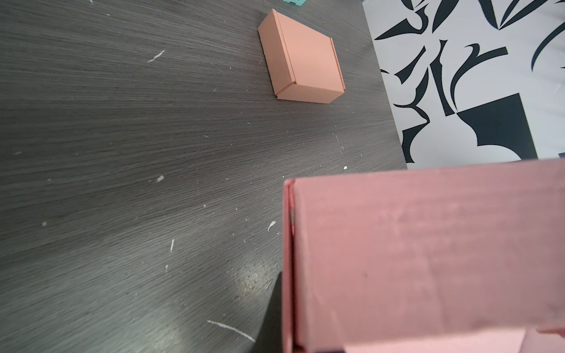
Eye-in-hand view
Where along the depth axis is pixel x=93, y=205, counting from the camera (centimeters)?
16.9cm
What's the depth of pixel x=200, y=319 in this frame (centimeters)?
20.4cm
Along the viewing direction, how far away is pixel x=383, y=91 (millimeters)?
637mm
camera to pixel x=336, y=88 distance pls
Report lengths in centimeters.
36.1cm
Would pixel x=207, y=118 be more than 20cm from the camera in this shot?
yes
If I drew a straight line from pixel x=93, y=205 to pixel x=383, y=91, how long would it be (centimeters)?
71.5cm
